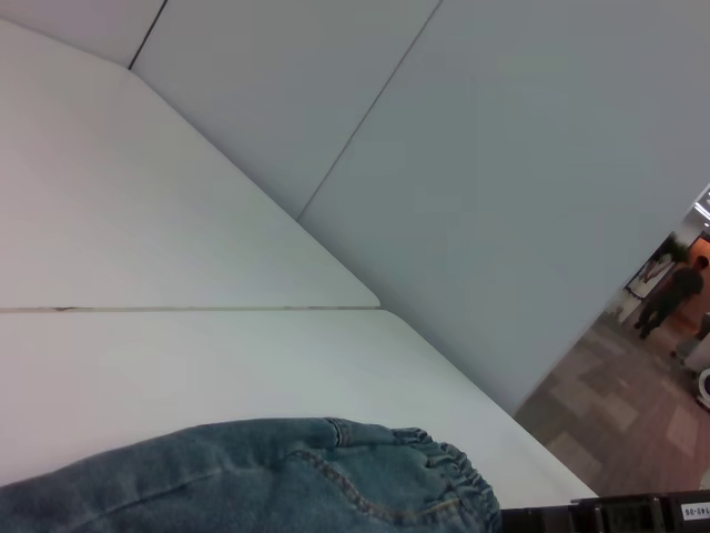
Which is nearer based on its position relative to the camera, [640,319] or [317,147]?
[317,147]

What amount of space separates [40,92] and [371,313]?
1.418 ft

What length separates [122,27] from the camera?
3.351 ft

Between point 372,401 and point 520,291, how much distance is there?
0.29 meters

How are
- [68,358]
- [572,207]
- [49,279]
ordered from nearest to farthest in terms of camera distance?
[68,358] < [49,279] < [572,207]

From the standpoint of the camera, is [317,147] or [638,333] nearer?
[317,147]

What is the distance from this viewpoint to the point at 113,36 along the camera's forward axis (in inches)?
40.18

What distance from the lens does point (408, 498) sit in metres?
0.42

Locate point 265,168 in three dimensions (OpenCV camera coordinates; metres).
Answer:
(-0.114, -0.143, 0.944)

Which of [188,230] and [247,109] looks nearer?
[188,230]

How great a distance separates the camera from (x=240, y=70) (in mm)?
965

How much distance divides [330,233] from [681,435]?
432.6 centimetres

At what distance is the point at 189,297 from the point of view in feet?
1.75

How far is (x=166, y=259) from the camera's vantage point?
569 millimetres

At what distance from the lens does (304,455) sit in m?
0.39

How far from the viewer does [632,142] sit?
722 mm

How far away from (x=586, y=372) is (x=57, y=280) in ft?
14.10

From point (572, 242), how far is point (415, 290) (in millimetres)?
193

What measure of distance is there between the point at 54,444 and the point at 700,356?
23.859ft

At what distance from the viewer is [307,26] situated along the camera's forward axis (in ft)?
2.97

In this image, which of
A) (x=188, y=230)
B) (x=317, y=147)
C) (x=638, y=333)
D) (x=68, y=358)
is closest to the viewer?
(x=68, y=358)

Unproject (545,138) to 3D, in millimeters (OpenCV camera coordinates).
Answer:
(222, -148, 760)

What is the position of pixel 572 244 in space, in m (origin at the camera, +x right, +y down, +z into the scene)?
(0.250, -0.029, 0.753)
